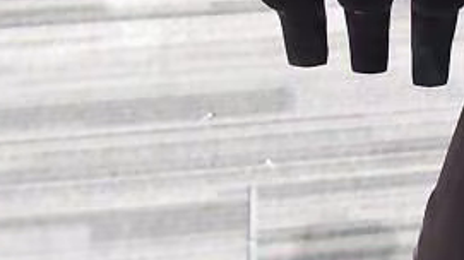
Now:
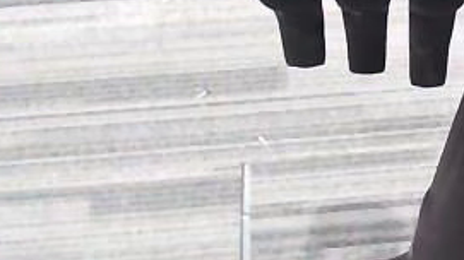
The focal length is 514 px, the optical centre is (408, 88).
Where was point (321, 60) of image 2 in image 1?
on the gripper
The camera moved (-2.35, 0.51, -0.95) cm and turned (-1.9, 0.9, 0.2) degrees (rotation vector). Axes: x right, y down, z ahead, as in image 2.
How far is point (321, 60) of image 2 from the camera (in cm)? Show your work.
In image 1: it moves with the camera, so can't triangulate
Estimated depth ~ 7.9 cm
